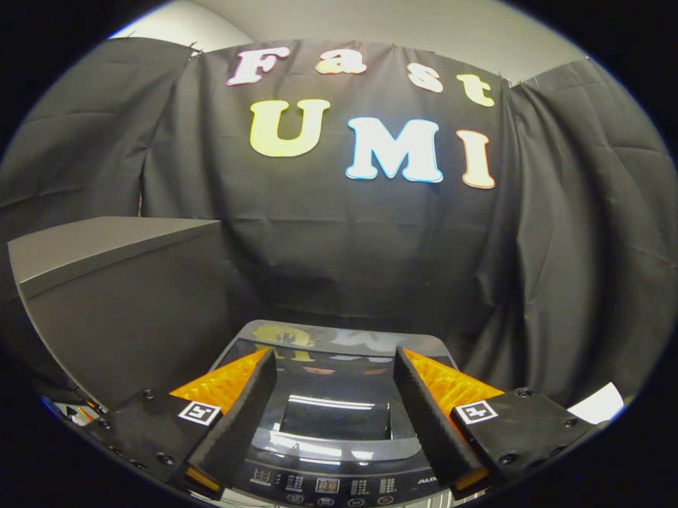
Q: distance between pixel (421, 228) and pixel (426, 98)?
[1] 1472mm
[2] 3088mm
[3] 701mm
Answer: [3]
Need depth of pixel (421, 228) from the camera.
[1] 565mm
[2] 363mm
[3] 880mm
[4] 1371mm
Answer: [3]
How far does the camera sit from pixel (336, 235)?
[1] 231mm
[2] 451mm
[3] 880mm
Answer: [3]
Please estimate how far pixel (445, 403) lies from pixel (336, 235).
[1] 356mm
[2] 818mm
[3] 235mm
[4] 540mm
Answer: [2]
What distance is pixel (445, 403) from the camera at?
[1] 18mm
[2] 38mm
[3] 78mm
Answer: [3]
Give me the direct distance from pixel (378, 142) to pixel (214, 261).
[1] 789mm
[2] 1615mm
Answer: [1]
What's the camera's distance to pixel (378, 142)?
[1] 832mm
[2] 1707mm
Answer: [1]
